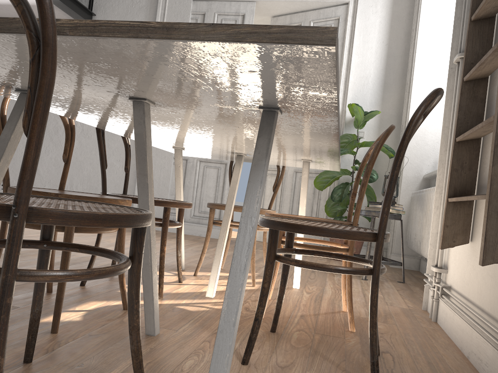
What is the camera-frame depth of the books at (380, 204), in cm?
340.4
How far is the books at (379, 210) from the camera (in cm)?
341.7
